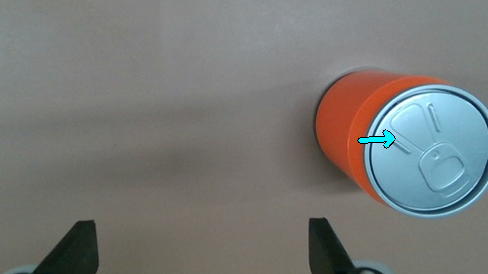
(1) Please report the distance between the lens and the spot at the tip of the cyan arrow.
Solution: Maybe 43.2 cm.
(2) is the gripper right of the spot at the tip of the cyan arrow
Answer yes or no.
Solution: no
